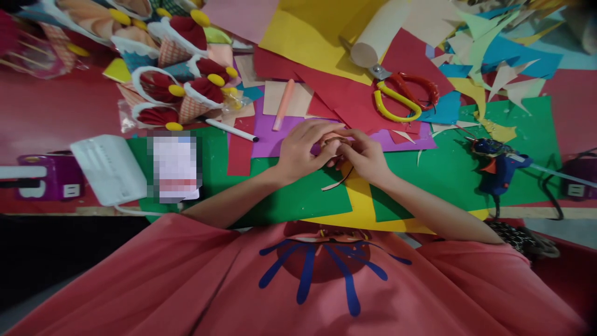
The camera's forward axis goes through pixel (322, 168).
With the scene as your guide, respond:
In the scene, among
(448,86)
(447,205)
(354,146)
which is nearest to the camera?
(354,146)

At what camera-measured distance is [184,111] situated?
236mm

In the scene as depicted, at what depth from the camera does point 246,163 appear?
0.900 feet

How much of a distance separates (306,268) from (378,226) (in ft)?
0.547

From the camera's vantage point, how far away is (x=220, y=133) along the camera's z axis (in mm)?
273

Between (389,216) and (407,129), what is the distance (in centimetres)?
21.7

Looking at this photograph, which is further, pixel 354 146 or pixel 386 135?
pixel 386 135

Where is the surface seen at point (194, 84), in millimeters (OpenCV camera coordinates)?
(-184, -159, 212)

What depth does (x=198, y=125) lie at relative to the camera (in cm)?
27.1

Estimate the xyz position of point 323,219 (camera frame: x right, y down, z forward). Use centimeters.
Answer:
(0.1, 12.8, 28.0)

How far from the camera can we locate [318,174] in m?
0.275

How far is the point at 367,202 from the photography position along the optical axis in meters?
0.278

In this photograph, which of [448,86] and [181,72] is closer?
[181,72]

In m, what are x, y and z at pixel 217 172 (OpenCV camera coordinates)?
(-0.196, 0.011, 0.275)

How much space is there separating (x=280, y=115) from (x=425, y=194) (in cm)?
30.1

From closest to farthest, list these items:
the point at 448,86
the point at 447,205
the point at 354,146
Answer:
the point at 354,146 < the point at 447,205 < the point at 448,86

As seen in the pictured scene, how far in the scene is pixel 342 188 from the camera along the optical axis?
0.273 m

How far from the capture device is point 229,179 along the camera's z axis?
0.906 ft

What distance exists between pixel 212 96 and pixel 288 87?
124mm

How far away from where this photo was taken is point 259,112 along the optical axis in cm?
27.1

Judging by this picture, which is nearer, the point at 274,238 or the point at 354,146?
the point at 354,146

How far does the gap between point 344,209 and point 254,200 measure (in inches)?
6.20

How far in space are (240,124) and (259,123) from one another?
35 millimetres
